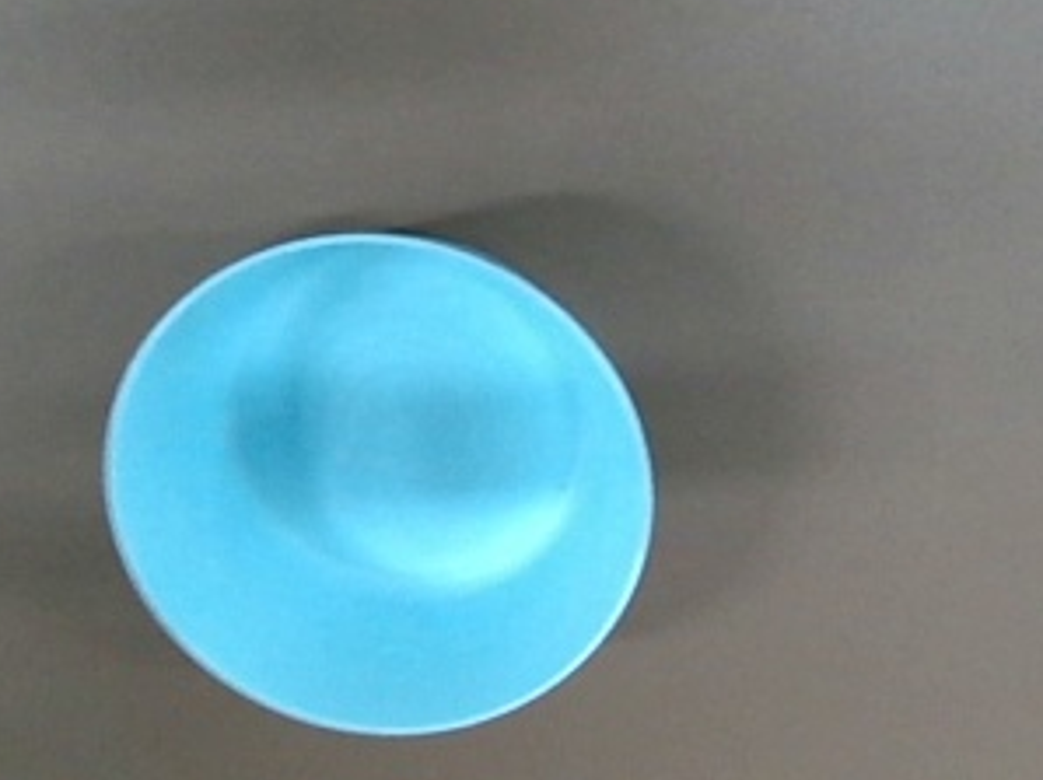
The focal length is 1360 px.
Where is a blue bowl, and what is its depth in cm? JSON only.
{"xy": [376, 473], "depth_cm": 34.0}
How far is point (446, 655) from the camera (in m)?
0.326
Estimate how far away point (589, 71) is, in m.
0.306
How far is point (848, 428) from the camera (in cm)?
33.0
